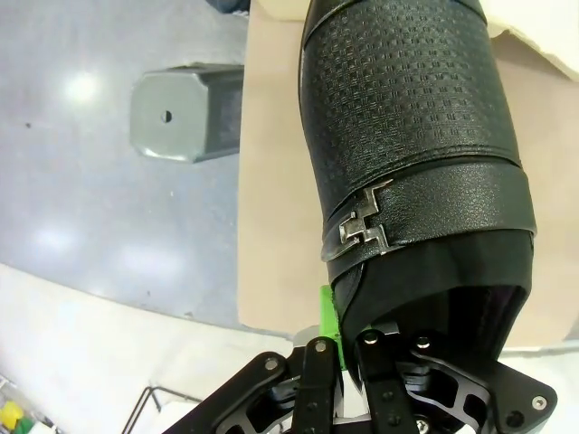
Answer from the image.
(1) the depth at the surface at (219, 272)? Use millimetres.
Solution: Roughly 1568 mm
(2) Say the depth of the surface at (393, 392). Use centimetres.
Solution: Roughly 8.1 cm
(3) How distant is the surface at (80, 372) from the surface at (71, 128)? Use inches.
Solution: Roughly 78.3 in
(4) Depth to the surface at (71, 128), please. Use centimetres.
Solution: Roughly 137.4 cm
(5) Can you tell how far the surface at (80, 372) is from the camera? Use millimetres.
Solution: Roughly 2139 mm
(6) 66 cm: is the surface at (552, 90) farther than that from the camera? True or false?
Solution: False
